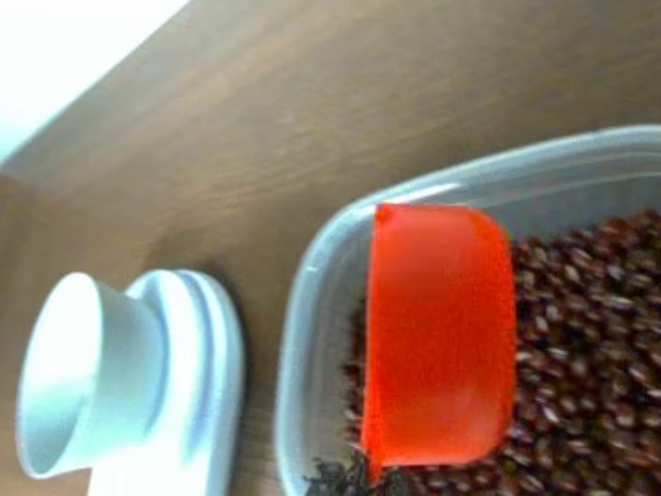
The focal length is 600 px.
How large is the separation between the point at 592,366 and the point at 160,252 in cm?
40.5

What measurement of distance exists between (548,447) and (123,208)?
51.4cm

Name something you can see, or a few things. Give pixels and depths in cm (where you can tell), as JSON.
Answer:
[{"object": "orange-red scoop", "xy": [434, 331]}, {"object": "beans", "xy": [647, 379], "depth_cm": 15.3}]

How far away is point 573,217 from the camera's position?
6.92 inches

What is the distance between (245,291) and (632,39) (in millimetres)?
264

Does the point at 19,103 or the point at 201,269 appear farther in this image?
the point at 19,103

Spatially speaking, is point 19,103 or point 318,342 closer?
point 318,342

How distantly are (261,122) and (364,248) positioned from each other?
0.24 meters

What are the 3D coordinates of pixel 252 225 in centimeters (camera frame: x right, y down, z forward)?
(-5.2, -1.5, 41.0)

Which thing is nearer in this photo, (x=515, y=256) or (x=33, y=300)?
(x=515, y=256)

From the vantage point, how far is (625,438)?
0.507ft

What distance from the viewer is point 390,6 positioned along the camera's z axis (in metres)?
0.36

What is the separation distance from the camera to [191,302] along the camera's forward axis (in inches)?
14.41

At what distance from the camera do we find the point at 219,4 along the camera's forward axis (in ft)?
1.82

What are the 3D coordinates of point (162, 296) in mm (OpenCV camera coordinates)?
(-104, 31, 381)

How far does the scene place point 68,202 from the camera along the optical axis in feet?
2.42

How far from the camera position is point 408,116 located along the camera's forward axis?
32.1 cm

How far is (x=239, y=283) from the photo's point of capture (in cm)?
40.2
